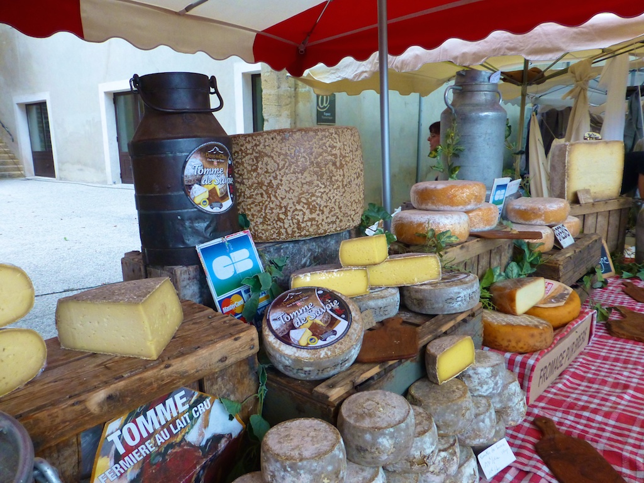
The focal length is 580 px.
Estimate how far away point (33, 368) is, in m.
1.02
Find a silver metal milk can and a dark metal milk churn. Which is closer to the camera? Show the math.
Silver metal milk can: at (475, 127), depth ≈ 245.4 cm
Dark metal milk churn: at (182, 168), depth ≈ 134.7 cm
Comparison: 134.7 < 245.4
Closer to the camera: dark metal milk churn
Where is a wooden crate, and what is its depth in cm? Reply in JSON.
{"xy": [362, 373], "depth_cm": 129.6}
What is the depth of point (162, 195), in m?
1.36
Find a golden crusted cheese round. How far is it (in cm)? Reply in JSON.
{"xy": [312, 332], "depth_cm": 128.7}
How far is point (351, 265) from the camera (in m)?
1.51
